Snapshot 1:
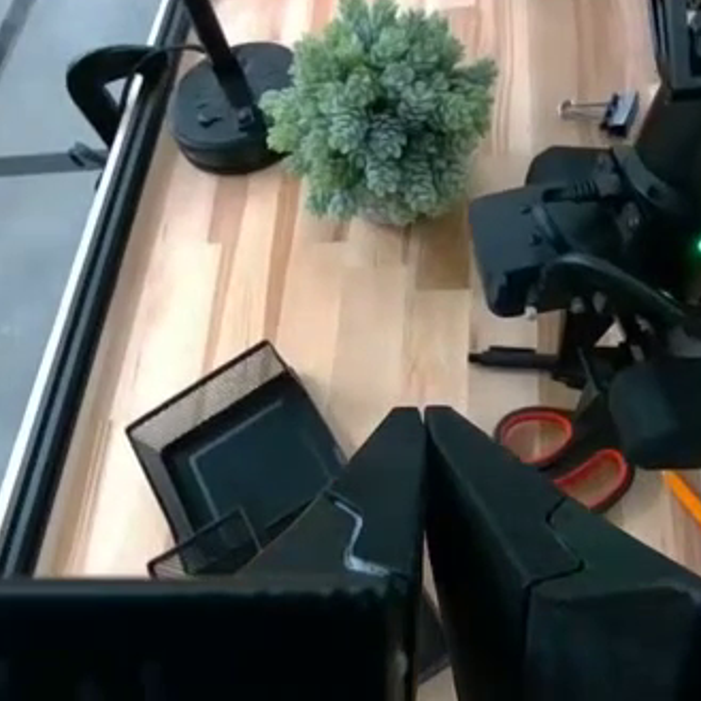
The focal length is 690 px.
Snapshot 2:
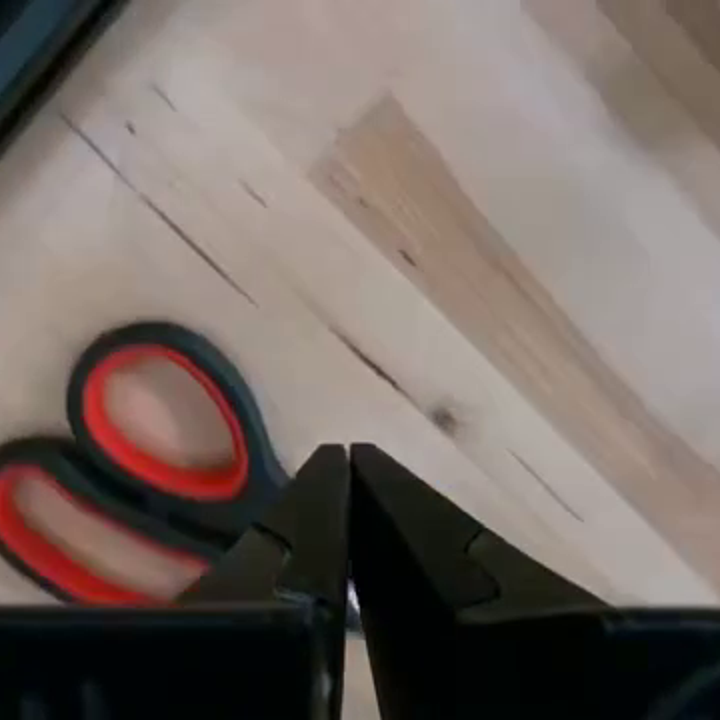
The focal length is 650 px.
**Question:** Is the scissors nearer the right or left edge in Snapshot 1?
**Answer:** right

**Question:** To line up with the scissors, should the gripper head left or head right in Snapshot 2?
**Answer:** left

